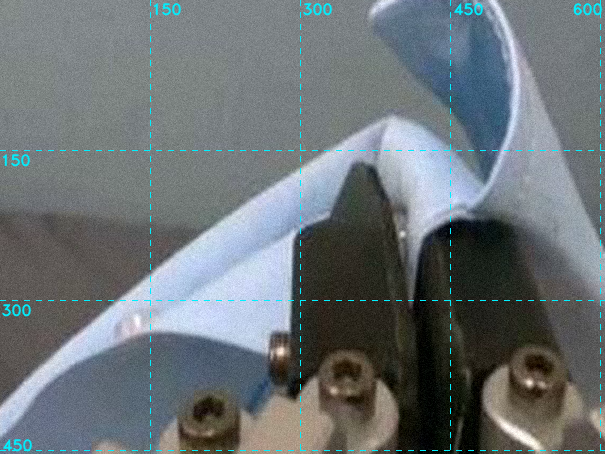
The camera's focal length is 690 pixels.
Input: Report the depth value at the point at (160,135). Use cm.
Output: 61.8 cm.
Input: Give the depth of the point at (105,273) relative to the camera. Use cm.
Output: 57.9 cm.
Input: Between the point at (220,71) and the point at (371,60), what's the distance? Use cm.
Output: 13.0 cm.
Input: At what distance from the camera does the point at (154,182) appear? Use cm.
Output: 63.9 cm.
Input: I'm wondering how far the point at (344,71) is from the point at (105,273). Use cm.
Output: 23.9 cm.
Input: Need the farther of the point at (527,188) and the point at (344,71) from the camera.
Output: The point at (344,71).
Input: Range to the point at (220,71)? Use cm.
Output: 59.3 cm.
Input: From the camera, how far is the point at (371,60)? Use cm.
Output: 59.2 cm.
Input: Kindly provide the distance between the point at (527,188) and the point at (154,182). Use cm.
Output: 54.6 cm.
